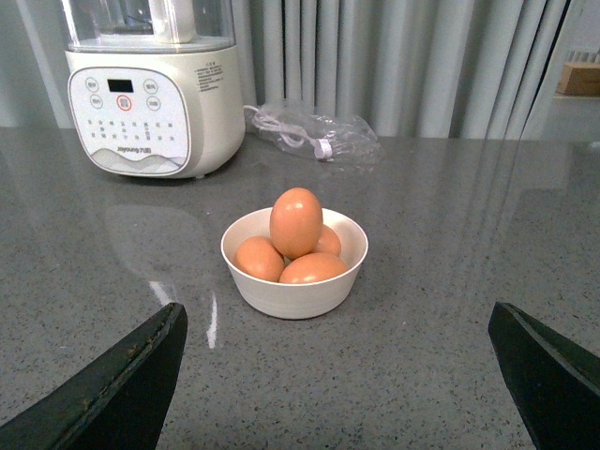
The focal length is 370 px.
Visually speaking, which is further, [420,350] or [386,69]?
[386,69]

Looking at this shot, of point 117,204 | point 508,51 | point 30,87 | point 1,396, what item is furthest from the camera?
point 30,87

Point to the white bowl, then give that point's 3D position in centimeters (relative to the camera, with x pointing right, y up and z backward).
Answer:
(295, 298), at (-0.4, -4.9, -26.7)

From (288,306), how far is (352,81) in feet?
1.71

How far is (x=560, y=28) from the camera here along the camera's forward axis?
0.60 meters

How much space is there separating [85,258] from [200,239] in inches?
4.32

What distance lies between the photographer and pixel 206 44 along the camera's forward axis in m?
0.45

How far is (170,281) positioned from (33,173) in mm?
371

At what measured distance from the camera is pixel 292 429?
0.22 metres

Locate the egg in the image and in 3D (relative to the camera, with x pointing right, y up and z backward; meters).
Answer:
(297, 221), at (-0.002, 0.006, -0.284)

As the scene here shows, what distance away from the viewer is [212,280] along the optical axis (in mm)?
333

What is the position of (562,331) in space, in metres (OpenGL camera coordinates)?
(0.201, -0.078, -0.283)

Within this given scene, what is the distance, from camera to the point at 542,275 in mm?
344

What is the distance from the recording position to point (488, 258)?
0.37 metres

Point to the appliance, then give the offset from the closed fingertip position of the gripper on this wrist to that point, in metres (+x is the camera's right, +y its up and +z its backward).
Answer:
[155, 103], offset (-0.180, 0.171, -0.337)

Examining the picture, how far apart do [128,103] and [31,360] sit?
0.999ft

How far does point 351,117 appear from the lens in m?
0.61

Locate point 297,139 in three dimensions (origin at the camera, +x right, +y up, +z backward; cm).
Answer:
(-0.5, 15.1, -62.3)

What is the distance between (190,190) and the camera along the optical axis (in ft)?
1.63

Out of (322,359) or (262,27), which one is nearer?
(322,359)
